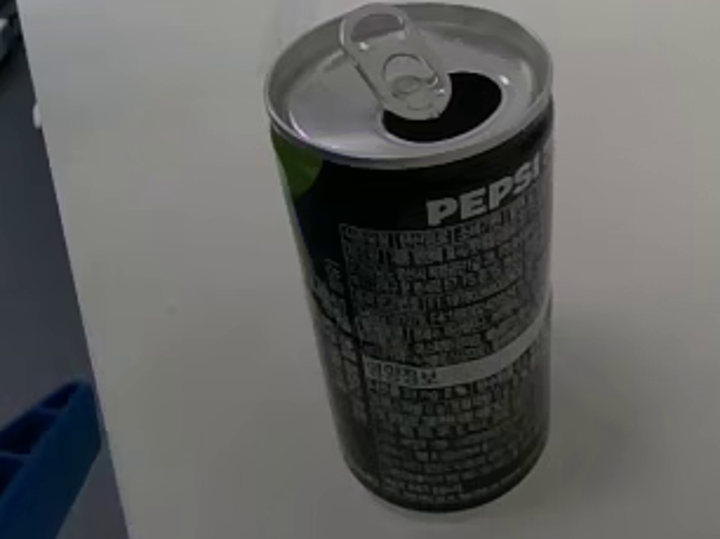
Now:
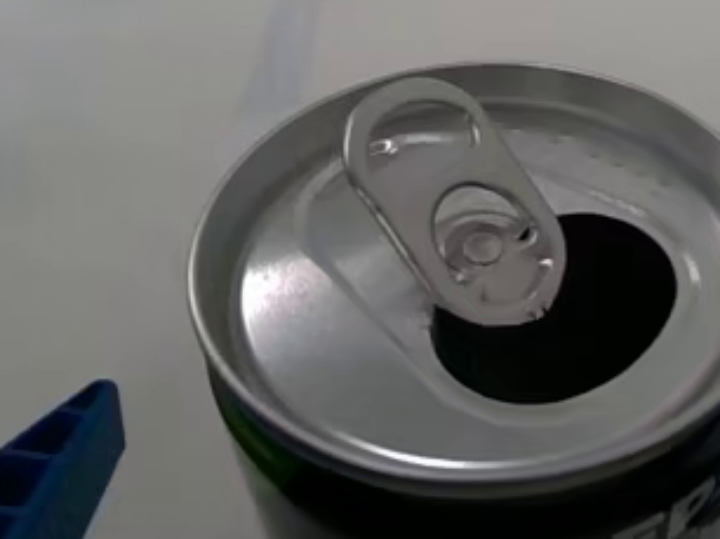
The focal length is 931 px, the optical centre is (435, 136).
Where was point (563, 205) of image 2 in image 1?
[451, 68]
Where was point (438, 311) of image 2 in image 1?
[386, 112]
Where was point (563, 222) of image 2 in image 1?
[451, 75]
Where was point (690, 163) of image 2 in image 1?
[515, 45]
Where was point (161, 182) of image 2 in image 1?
[201, 125]
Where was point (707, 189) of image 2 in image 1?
[521, 56]
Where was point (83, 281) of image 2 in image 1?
[149, 191]
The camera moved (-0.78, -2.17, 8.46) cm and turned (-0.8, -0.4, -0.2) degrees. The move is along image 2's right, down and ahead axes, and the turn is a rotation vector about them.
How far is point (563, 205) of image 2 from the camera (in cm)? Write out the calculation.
Match in image 1: (451, 68)
Lens distortion: small
With the camera's turn undone = (451, 68) rotated by (0.8, 0.4, 0.2) degrees = (458, 55)
Disparity in y = 55 - 205 = -150 px
Pixels from centre = 55 - 136 = -81 px
Depth = (focal length × move down - pixels from centre × move ahead) / disparity = (931 × (-2.17) - (-81) × 8.46) / (-150) = (-2020.27 - (-685.26)) / (-150) = -1335.01 / (-150) = 8.9 cm
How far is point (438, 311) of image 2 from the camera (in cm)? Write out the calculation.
Match in image 1: (386, 112)
Lens distortion: small
With the camera's turn undone = (386, 112) rotated by (0.8, 0.4, 0.2) degrees = (393, 99)
Disparity in y = 99 - 311 = -212 px
Pixels from centre = 99 - 136 = -37 px
Depth = (focal length × move down - pixels from centre × move ahead) / disparity = (931 × (-2.17) - (-37) × 8.46) / (-212) = (-2020.27 - (-313.02)) / (-212) = -1707.25 / (-212) = 8.1 cm
